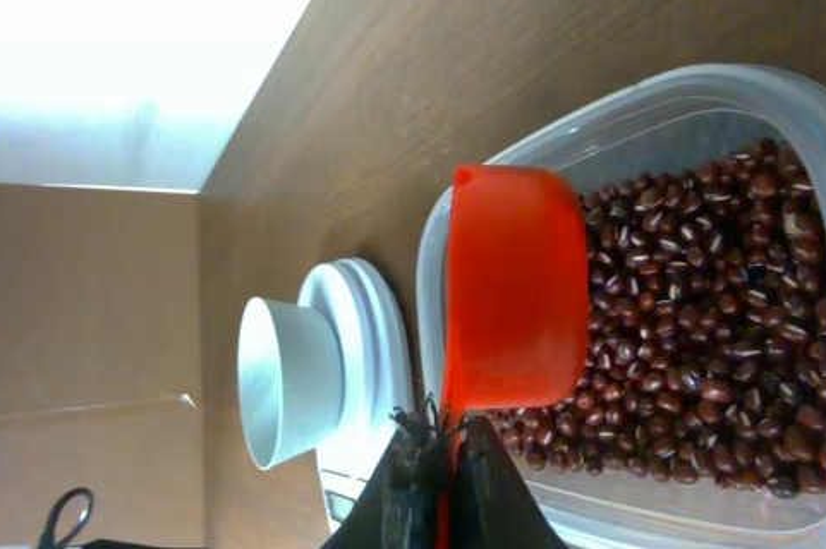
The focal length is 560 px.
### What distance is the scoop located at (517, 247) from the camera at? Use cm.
The depth is 10.8cm.

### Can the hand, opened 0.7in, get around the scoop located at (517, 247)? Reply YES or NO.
NO

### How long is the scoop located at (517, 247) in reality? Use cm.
It measures roughly 4.9cm.

